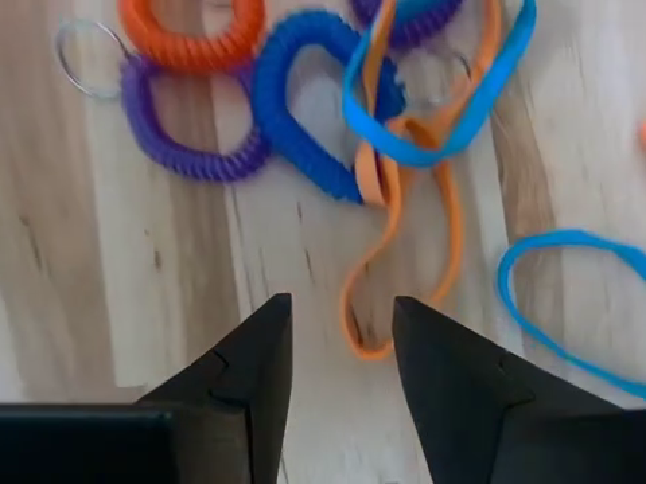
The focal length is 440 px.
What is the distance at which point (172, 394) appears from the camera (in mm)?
60

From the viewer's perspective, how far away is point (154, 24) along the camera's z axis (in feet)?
0.432

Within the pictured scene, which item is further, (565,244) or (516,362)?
(565,244)

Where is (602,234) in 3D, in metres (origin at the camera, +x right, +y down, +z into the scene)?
(0.088, -0.002, 0.141)

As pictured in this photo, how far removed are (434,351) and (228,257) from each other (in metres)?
0.082

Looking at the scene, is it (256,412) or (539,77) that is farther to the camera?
(539,77)

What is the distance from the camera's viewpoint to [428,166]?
0.432ft

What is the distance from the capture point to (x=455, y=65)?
0.468 ft

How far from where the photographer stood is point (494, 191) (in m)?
0.142

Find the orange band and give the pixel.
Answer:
(392, 209)

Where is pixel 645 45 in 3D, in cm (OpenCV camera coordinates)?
(10.2, -6.2, 14.2)

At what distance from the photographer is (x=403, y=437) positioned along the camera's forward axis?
14.0 cm

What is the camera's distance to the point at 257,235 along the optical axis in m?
0.142

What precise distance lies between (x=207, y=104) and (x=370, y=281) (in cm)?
8.0

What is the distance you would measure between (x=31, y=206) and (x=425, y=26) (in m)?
0.143

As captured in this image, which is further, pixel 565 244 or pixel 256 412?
pixel 565 244

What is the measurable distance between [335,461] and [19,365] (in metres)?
0.111

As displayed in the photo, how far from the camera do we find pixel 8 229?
144 millimetres
